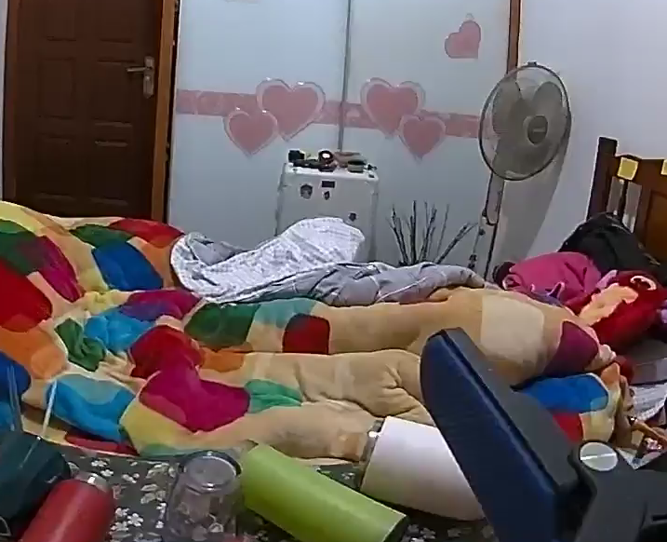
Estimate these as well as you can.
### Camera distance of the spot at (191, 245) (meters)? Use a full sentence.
The distance between the lens and the spot at (191, 245) is 1.285 meters.

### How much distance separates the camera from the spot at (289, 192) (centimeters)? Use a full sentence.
From the lens, the spot at (289, 192) is about 208.8 centimeters away.

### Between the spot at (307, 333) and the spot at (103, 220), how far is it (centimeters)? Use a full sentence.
Measured in 3D, the distance from the spot at (103, 220) to the spot at (307, 333) is 66.4 centimeters.

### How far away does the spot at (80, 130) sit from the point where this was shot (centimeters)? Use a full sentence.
The spot at (80, 130) sits 270.8 centimeters from the camera.

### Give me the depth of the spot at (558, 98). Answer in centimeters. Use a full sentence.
In camera coordinates, the spot at (558, 98) has a depth of 196.1 centimeters.

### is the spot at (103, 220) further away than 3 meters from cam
no

